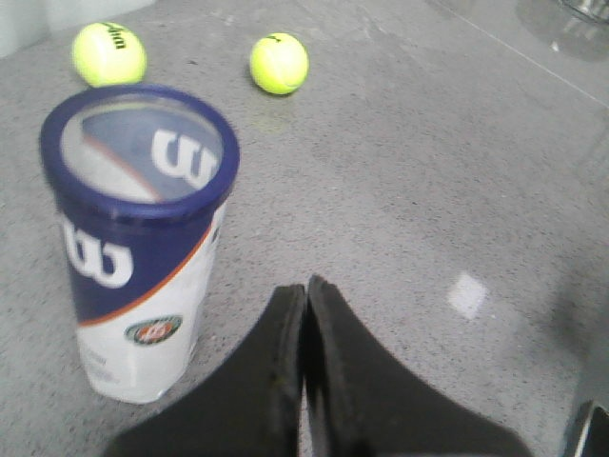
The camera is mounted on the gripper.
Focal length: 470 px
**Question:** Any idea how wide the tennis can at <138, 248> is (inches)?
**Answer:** 2.6

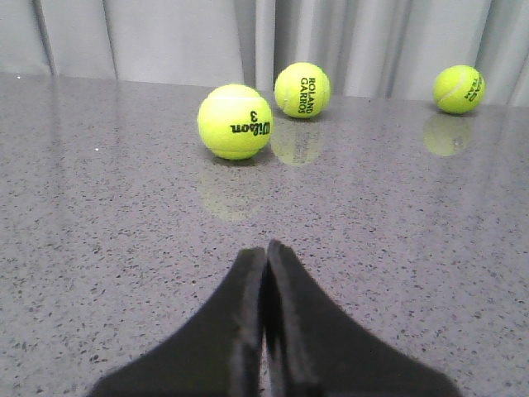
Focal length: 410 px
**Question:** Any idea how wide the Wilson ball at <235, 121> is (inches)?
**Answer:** 2.5

